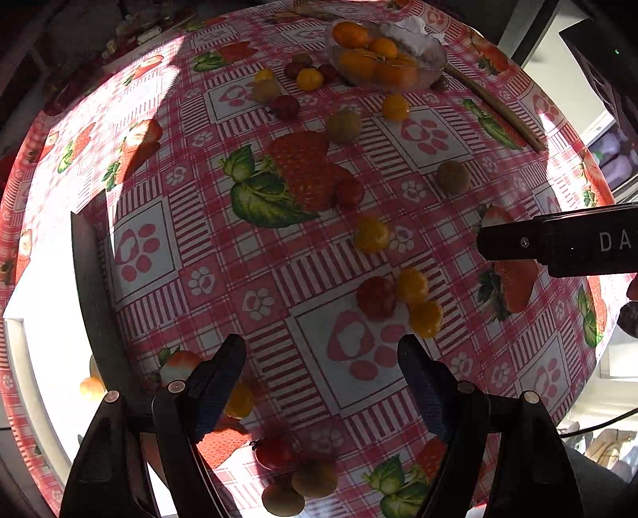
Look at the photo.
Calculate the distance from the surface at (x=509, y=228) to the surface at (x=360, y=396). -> 127 millimetres
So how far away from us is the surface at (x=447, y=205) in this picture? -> 161 millimetres
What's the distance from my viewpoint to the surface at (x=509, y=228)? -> 102 millimetres
